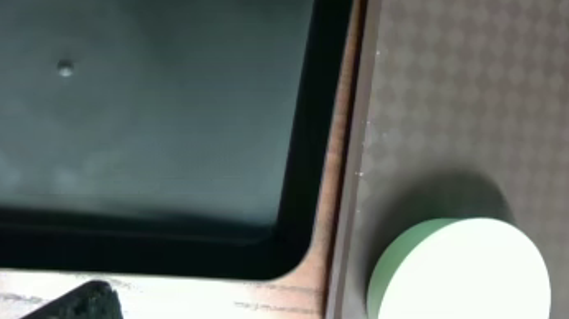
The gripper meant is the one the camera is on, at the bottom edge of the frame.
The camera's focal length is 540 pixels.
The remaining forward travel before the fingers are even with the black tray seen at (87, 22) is 0.197 metres.
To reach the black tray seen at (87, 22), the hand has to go left.
